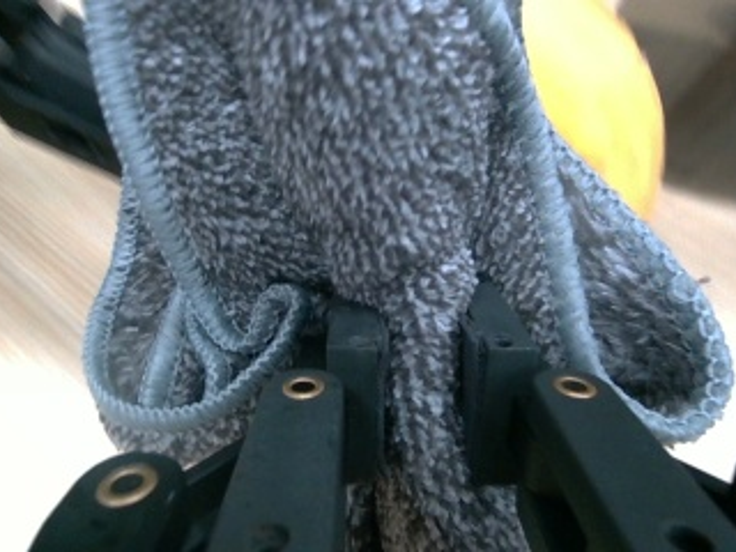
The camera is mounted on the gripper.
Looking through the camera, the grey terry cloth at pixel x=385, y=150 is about 7.6 centimeters away.
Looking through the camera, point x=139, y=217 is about 8.6 centimeters away.
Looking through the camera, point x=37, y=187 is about 18.7 centimeters away.
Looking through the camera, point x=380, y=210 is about 7.8 centimeters away.
